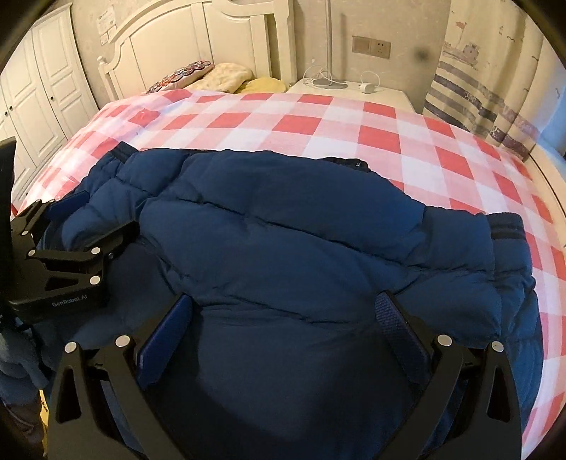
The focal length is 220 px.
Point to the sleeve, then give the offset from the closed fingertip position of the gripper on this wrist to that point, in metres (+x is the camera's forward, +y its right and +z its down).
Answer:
[106,184], offset (0.033, -0.180, -0.086)

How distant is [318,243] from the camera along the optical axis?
0.108m

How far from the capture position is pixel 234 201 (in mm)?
125

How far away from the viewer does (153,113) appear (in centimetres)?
36.3

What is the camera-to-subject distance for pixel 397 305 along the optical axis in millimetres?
86

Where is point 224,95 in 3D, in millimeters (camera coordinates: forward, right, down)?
(397, -132, -303)

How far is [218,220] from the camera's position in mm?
121

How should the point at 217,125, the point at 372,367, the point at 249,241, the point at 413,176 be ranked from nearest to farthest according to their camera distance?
the point at 372,367, the point at 249,241, the point at 413,176, the point at 217,125

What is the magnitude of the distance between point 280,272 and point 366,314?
0.158 ft

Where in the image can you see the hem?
(502,230)

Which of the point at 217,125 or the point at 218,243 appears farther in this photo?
the point at 217,125

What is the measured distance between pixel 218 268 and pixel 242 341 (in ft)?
0.129

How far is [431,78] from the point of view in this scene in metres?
0.650

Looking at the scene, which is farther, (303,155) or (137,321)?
(303,155)

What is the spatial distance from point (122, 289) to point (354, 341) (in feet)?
0.444

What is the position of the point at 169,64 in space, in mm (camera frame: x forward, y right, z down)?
(901, -711, -1041)

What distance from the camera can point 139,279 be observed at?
0.112 meters

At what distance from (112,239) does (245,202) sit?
10.6 cm

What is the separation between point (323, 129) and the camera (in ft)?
0.890
